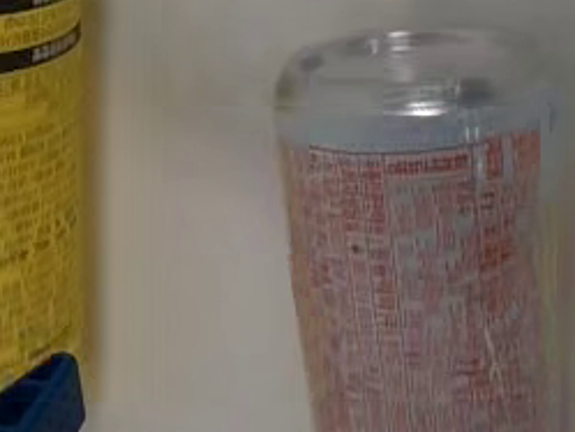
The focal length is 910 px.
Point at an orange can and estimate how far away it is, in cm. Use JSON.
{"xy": [421, 211], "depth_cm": 14.9}
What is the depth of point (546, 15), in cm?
18.5
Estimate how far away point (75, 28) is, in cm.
21.2
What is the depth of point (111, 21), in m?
0.233
